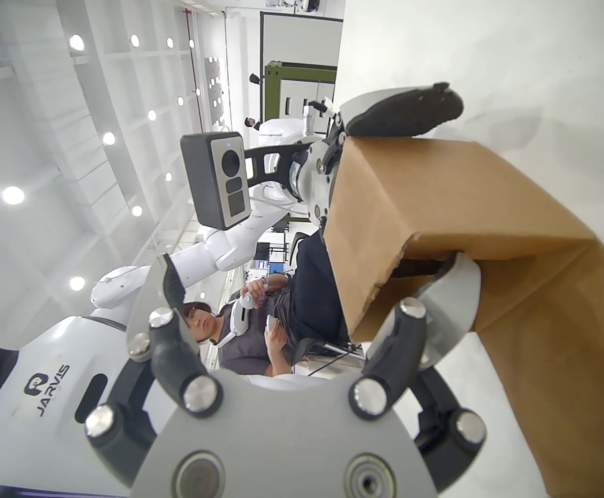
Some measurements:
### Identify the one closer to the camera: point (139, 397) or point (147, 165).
point (139, 397)

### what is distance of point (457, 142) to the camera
11.6 cm

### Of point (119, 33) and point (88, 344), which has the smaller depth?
point (88, 344)

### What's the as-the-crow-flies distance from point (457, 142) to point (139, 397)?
18.1 cm

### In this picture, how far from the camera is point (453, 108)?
10.3 cm

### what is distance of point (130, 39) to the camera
432.4 cm

